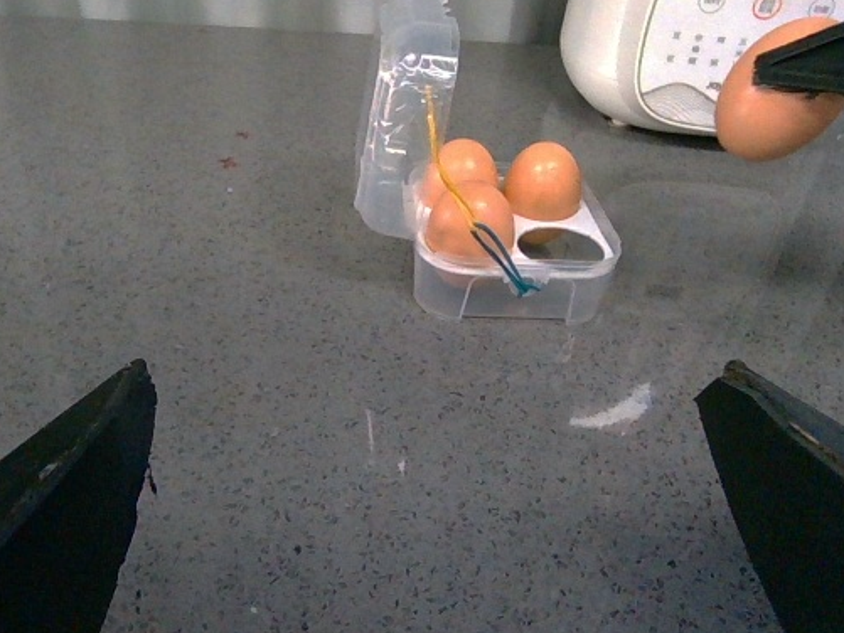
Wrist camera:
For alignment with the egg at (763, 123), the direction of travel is right.
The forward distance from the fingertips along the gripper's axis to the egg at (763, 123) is 6.0 inches.
